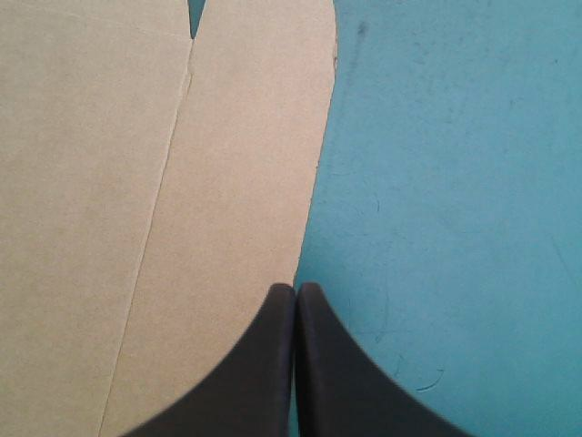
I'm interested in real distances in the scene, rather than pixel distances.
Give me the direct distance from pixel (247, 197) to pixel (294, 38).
About 11.4cm
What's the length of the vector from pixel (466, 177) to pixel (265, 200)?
About 13.3cm
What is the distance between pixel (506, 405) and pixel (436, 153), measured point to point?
About 16.1cm
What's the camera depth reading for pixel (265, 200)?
About 29.3cm
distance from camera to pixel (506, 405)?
About 27.6cm
